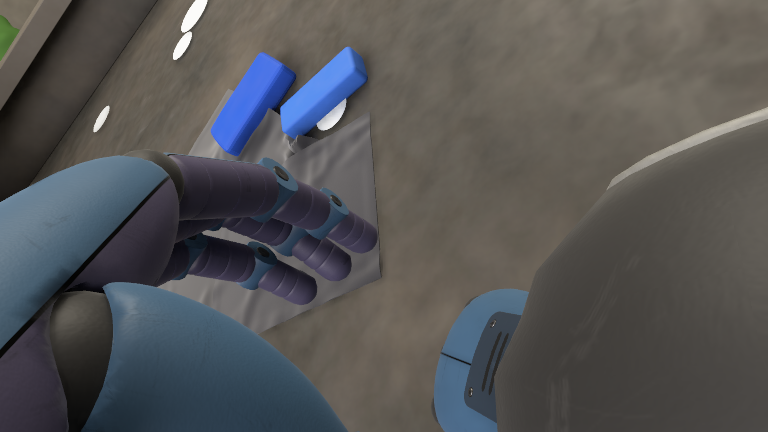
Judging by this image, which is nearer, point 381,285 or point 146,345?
point 146,345

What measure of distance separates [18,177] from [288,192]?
5.950 feet

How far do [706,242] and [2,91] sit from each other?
69.41 inches

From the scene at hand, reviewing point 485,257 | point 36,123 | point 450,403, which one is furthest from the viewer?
point 36,123

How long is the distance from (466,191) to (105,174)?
41.1 centimetres

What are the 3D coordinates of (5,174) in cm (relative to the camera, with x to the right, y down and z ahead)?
(-111.3, -12.2, 163.2)

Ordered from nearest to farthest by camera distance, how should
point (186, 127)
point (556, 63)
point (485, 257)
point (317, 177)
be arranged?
point (485, 257), point (556, 63), point (317, 177), point (186, 127)

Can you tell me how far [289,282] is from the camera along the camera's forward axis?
0.731 feet

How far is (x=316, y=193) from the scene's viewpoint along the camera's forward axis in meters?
0.199

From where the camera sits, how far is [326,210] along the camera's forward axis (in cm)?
20.2

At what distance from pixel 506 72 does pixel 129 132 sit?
3.196 feet

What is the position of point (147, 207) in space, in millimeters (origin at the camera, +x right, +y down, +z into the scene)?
(-46, -2, 107)

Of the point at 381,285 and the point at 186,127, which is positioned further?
the point at 186,127

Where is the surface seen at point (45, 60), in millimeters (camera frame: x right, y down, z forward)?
(-912, -419, 1495)

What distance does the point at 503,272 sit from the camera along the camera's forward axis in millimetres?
439

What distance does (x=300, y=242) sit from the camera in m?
0.219

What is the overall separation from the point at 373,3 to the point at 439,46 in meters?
0.179

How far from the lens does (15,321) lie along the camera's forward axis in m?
0.071

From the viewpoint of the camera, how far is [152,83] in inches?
49.23

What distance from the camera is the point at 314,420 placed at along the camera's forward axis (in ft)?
0.305

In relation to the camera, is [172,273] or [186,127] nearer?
[172,273]

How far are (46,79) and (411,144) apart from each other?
1.380 m

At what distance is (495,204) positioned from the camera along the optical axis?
47.1 centimetres
